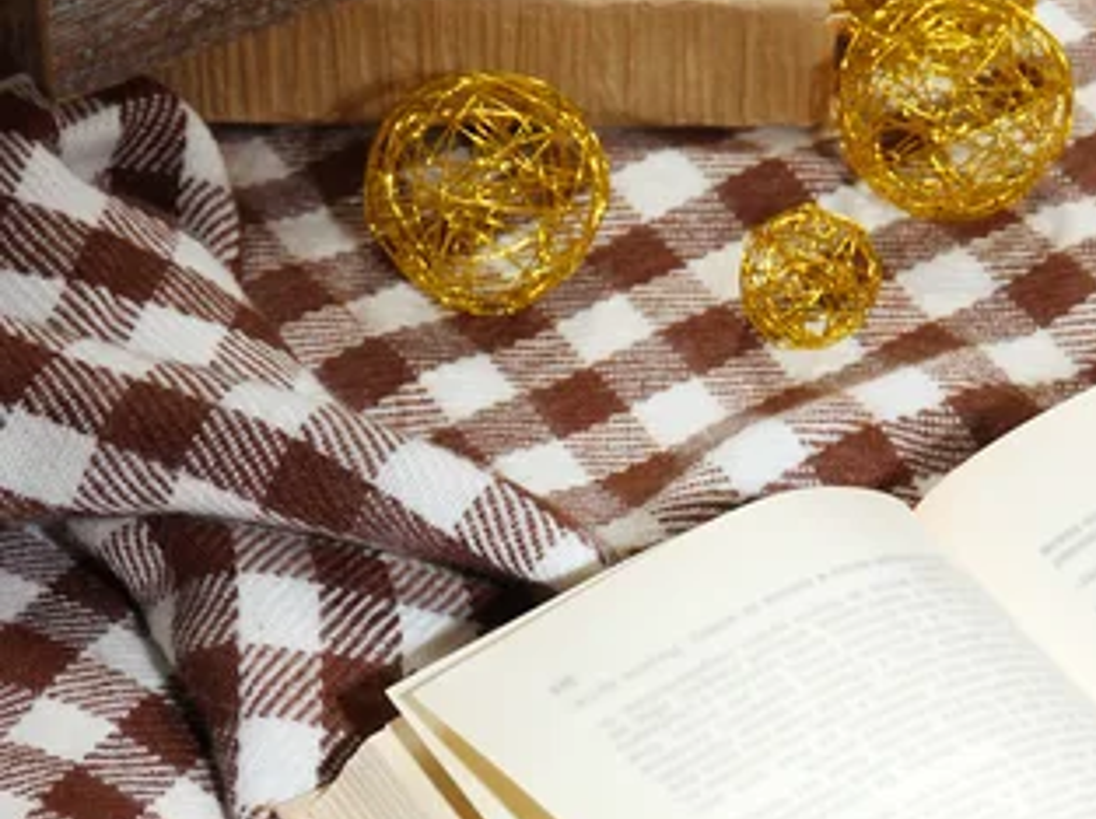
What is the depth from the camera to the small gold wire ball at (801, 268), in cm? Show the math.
Edges: (809, 202), (809, 351)
Actual size across the view ≈ 4.7 cm
Apparent size = 351 - 202 = 149 px
Focal length ≈ 2530 px
Depth = focal length × actual size / apparent size = 2530 × 4.7 / 149 = 79.8 cm
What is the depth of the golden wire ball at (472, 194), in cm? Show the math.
Edges: (363, 194), (610, 194)
Actual size across the view ≈ 7.8 cm
Apparent size = 610 - 363 = 247 px
Depth = focal length × actual size / apparent size = 2530 × 7.8 / 247 = 79.9 cm
